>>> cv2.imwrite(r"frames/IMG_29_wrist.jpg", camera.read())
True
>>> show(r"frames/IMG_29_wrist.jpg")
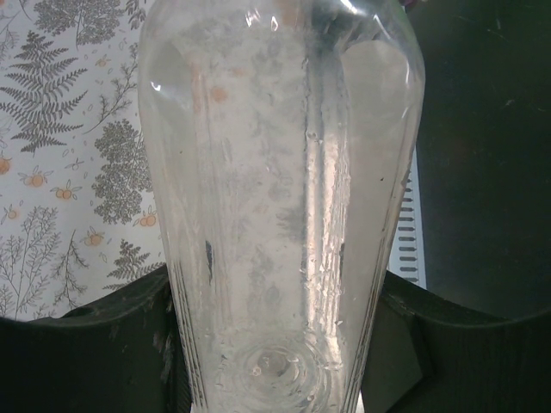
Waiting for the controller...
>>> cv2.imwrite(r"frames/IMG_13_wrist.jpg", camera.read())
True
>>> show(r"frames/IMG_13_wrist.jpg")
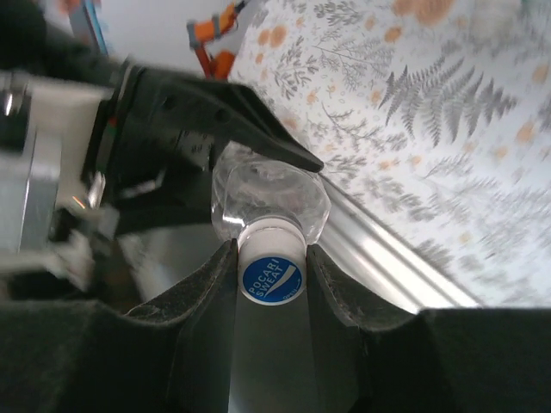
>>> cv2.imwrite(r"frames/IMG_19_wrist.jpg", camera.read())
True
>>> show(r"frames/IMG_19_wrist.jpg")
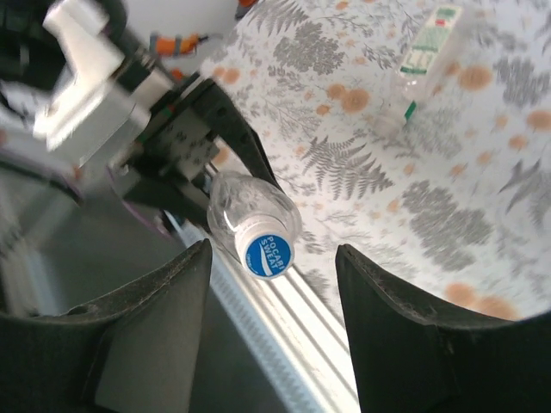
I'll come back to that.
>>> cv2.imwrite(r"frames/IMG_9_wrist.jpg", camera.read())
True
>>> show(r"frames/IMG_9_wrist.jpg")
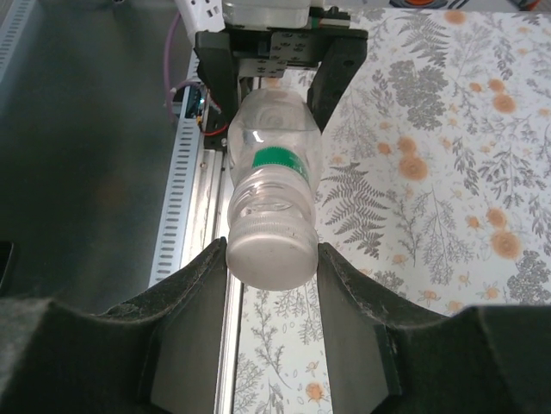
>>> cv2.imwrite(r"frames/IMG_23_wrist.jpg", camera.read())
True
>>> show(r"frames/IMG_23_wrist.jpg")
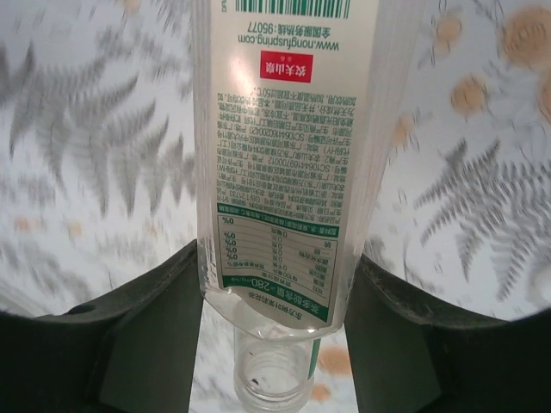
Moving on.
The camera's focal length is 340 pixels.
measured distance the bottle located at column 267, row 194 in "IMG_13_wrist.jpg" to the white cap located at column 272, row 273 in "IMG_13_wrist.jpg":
0.047 m
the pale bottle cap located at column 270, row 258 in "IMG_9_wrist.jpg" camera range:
0.140 m
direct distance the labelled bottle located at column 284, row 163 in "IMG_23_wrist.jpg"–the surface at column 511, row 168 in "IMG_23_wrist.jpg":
0.180 m
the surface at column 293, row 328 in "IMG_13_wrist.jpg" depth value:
0.541 m
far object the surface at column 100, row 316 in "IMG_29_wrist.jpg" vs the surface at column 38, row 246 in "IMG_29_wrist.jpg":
the surface at column 38, row 246 in "IMG_29_wrist.jpg"
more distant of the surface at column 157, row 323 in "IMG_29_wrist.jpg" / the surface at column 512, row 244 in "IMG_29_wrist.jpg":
the surface at column 512, row 244 in "IMG_29_wrist.jpg"
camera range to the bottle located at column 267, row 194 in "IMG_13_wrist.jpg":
0.167 m
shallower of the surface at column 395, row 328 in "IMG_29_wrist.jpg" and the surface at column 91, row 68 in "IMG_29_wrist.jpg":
the surface at column 395, row 328 in "IMG_29_wrist.jpg"
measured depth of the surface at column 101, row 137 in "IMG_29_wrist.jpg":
0.378 m
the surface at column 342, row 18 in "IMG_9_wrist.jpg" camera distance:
0.212 m
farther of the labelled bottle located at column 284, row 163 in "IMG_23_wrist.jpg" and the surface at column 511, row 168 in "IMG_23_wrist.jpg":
the surface at column 511, row 168 in "IMG_23_wrist.jpg"
